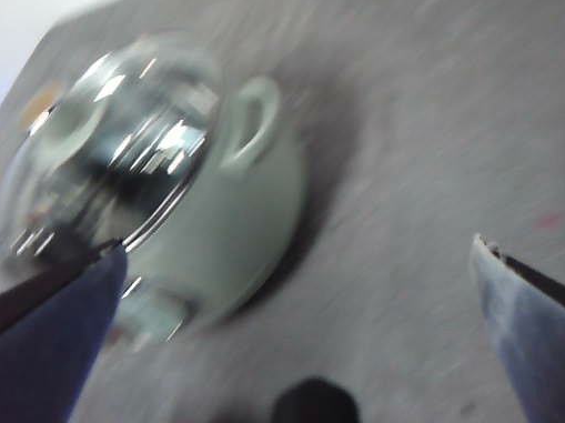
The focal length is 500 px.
Would the lid mostly fit inside a crop of the image's left half?
Yes.

If you guide a person sharing the camera's view toward the lid by clock directions, with 12 straight ahead, is it closer to 9 o'clock or 3 o'clock?
9 o'clock.

